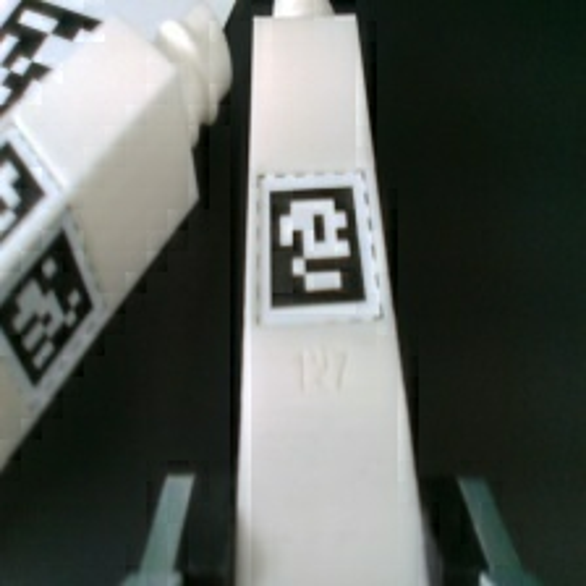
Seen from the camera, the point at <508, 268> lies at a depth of 14 cm.
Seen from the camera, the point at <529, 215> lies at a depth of 15 cm.
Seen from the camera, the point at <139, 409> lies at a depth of 12 cm.
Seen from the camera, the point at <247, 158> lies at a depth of 16 cm.
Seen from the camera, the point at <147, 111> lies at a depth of 12 cm.
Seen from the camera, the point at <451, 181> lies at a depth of 15 cm.
